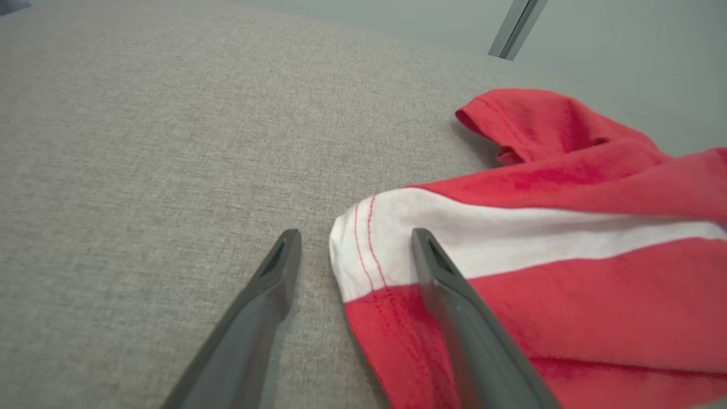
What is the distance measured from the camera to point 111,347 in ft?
0.268

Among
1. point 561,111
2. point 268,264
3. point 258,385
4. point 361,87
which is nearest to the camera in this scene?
point 258,385

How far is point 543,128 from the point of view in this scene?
5.71 inches

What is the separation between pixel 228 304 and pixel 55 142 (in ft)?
0.390

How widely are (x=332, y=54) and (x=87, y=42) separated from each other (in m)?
0.172

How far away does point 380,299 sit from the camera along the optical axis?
0.310ft

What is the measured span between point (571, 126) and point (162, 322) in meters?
0.197

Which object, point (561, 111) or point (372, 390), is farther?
point (561, 111)

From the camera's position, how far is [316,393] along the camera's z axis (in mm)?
84

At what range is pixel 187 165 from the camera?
126 millimetres

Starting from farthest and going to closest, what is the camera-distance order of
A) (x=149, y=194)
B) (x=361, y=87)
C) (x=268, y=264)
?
(x=361, y=87)
(x=149, y=194)
(x=268, y=264)

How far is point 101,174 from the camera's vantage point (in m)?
0.117

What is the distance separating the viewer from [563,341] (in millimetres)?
85

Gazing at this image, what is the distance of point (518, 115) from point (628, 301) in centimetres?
10.0

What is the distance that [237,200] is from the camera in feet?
0.388

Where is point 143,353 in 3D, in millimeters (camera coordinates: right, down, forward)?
(-66, 47, 82)

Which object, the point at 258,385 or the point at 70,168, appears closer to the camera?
the point at 258,385

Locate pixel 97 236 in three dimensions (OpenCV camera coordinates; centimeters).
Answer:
(-9.7, 1.4, 10.1)

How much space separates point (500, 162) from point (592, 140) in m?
0.043

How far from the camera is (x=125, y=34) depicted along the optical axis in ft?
0.652

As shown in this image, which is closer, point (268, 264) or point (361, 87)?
point (268, 264)

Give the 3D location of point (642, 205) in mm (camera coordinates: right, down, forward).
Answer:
(108, 3, 102)

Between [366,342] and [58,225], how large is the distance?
0.399 ft
